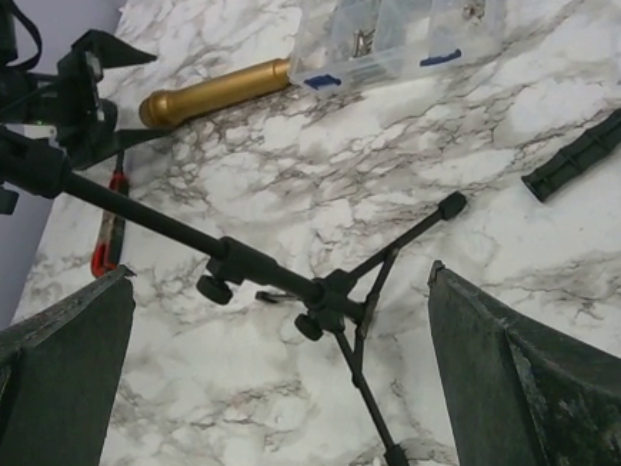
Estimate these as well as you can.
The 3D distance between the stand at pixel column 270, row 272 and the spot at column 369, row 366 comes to 12.9cm.
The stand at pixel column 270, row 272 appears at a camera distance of 33.5cm.
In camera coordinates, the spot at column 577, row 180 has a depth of 36.9cm.
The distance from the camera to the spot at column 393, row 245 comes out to 41.8cm.
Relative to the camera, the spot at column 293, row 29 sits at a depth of 62.2cm.
